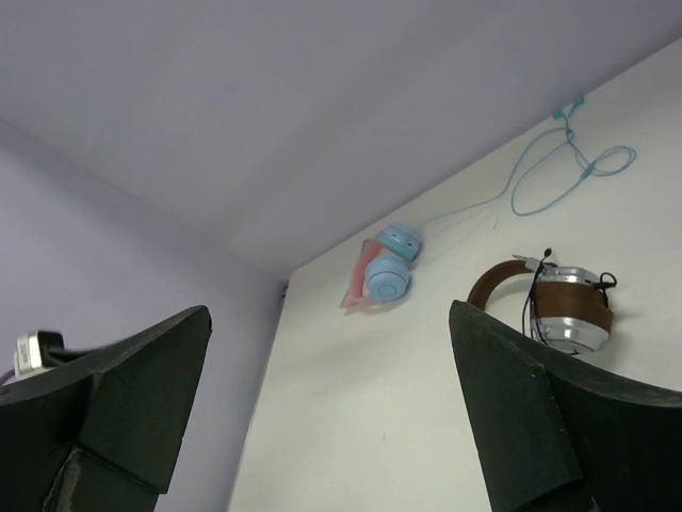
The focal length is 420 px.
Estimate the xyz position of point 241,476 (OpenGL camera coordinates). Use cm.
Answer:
(-21.3, -45.5, -87.6)

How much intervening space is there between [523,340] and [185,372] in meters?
0.096

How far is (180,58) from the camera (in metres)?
0.760

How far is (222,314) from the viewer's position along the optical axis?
1.097 metres

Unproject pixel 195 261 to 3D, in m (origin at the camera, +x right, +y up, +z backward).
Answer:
(-0.388, -0.007, -1.105)

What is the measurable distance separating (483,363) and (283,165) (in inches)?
33.40

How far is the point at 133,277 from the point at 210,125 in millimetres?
403

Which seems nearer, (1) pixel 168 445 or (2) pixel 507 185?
(1) pixel 168 445

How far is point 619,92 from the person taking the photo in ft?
2.101

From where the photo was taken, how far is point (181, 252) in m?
1.090

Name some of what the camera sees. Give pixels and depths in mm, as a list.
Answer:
- headphones (554, 304): 461 mm

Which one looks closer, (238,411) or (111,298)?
(111,298)

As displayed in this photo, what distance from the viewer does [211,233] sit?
113.0 cm

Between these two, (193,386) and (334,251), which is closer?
(193,386)

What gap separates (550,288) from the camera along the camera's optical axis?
0.474 meters

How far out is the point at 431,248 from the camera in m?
0.796

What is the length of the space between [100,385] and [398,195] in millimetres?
879

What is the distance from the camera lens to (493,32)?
2.127 feet
